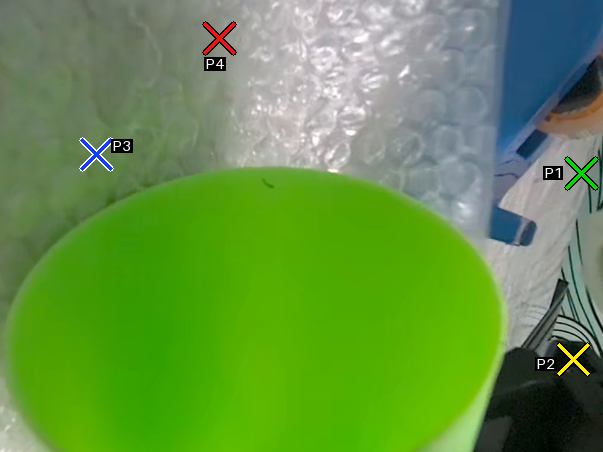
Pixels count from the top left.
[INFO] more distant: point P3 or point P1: point P1
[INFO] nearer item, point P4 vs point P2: point P4
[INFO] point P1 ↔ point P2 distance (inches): 14.7
